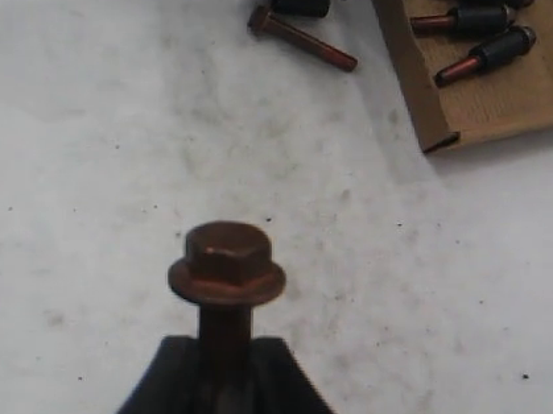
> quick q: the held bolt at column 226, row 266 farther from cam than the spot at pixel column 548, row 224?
no
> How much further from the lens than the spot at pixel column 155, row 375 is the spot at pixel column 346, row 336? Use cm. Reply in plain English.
Just about 28.5cm.
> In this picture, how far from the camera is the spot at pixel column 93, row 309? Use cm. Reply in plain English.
Roughly 34.8cm from the viewpoint.
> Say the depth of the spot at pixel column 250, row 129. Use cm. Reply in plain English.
Maybe 39.4cm.
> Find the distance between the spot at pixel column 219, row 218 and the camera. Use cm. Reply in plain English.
Around 37.7cm.
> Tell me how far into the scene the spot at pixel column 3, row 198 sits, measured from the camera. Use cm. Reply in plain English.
The spot at pixel column 3, row 198 sits about 34.7cm away.
